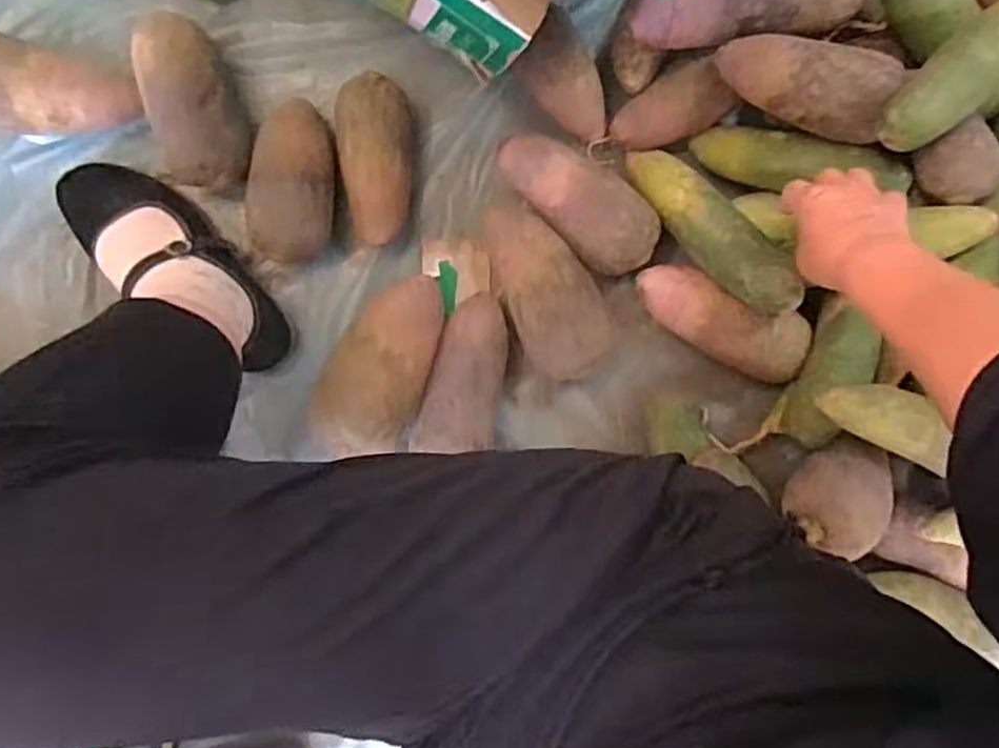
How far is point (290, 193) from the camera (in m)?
0.632
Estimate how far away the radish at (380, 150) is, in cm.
67.8
